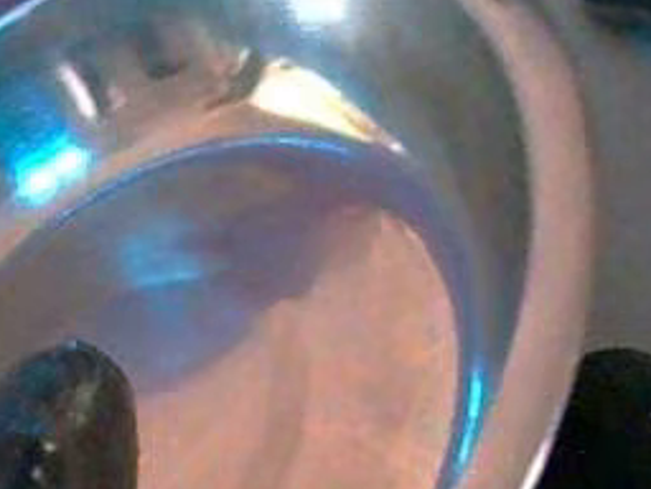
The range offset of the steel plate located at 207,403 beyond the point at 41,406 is 59 mm.
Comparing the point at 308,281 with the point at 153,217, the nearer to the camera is the point at 308,281.
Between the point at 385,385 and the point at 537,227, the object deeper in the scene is the point at 385,385.
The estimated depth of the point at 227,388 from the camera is 141 mm.
